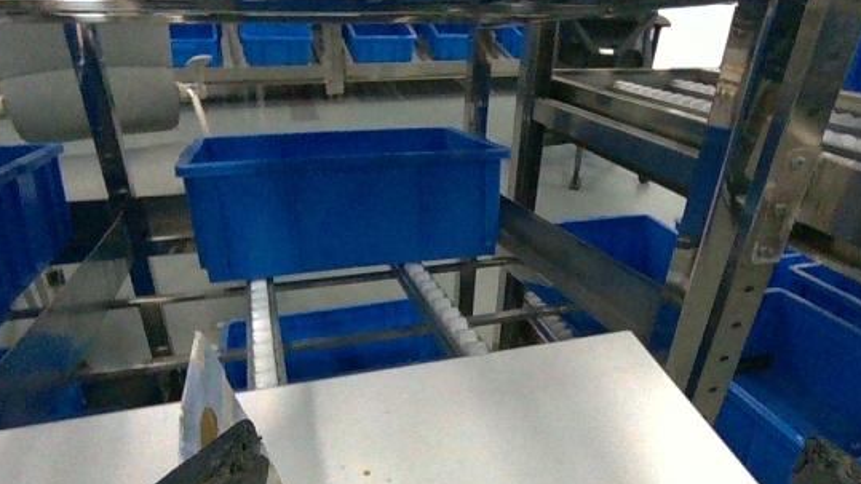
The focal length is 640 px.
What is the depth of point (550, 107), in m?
1.098
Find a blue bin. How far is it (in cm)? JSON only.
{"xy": [285, 205], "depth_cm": 88.6}
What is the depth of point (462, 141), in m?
1.093
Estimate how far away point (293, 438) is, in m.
0.491
